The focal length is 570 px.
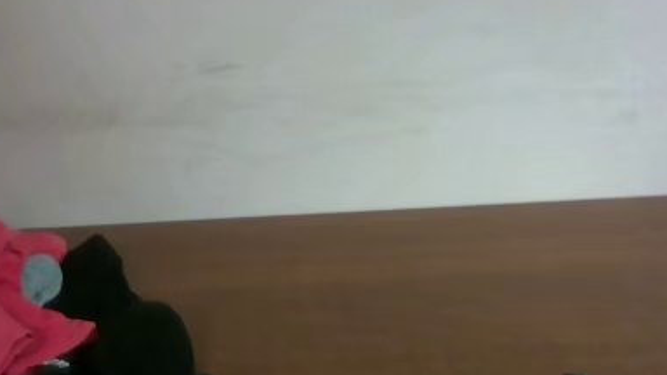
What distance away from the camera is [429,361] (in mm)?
403

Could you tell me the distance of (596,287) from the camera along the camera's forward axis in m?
0.496

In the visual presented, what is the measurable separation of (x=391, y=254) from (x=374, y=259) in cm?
2.1

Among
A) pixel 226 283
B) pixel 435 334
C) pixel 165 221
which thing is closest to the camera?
pixel 435 334

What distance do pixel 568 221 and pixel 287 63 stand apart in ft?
1.111

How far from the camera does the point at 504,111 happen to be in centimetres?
62.9

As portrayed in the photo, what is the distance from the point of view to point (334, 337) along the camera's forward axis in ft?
1.403

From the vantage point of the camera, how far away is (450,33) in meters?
0.590

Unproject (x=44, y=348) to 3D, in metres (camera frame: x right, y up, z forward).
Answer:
(-0.192, -0.106, 0.353)

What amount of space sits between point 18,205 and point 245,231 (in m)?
0.265

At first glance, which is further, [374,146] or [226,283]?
[374,146]

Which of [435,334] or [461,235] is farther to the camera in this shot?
[461,235]

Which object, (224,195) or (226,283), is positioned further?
(224,195)

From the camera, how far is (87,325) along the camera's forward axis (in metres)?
0.380

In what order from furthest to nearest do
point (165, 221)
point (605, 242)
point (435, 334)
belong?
point (165, 221)
point (605, 242)
point (435, 334)

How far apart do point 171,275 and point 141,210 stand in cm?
14.4

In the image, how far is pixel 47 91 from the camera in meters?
0.566

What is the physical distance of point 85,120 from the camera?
58.2cm

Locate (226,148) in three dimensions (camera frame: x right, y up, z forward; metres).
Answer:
(-0.118, 0.042, 0.611)

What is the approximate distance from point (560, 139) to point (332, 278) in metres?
0.317

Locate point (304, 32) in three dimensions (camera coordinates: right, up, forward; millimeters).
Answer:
(-30, 156, 573)

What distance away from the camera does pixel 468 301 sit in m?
0.474

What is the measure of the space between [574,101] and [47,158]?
0.575 meters
